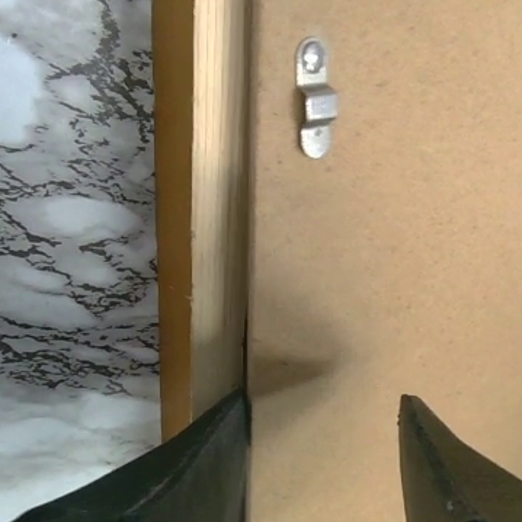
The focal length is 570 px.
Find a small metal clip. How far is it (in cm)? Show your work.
Location: (311, 63)
Edge pixels: (314, 38), (321, 155)
Apparent span = √((321 - 314)² + (155 - 38)²) = 117 px
True span ≈ 2.5 cm
Distance from the camera = focal length × true span / apparent span = 570 × 2.5 / 117 = 12.2 cm
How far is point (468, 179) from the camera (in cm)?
17.2
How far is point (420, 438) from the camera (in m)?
0.112
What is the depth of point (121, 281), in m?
0.138
